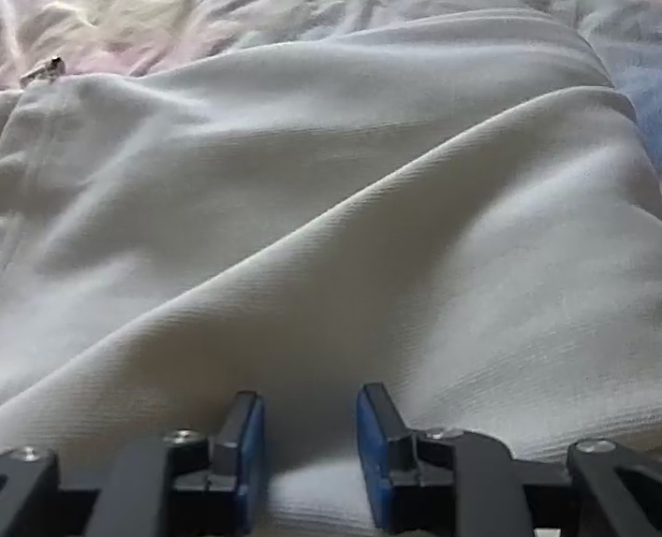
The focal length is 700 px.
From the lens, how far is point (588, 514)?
0.253 ft

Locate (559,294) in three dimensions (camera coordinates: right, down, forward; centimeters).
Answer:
(4.9, 0.6, 14.3)

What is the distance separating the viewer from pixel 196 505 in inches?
3.53

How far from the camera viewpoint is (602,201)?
15.8 cm

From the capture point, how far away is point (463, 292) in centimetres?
15.2

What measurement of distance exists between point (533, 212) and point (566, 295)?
25 mm

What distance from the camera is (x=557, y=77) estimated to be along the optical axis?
0.619ft

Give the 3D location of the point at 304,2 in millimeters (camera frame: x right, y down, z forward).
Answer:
(-14, -152, 379)

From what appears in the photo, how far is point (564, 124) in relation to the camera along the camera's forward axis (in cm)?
17.4

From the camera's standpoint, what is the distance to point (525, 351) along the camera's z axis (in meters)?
0.137

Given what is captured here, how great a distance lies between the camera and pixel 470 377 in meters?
0.138

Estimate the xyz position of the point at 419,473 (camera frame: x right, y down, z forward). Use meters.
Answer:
(0.013, 0.030, 0.098)

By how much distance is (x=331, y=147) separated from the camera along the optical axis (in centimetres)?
18.4

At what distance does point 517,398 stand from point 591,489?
0.177ft
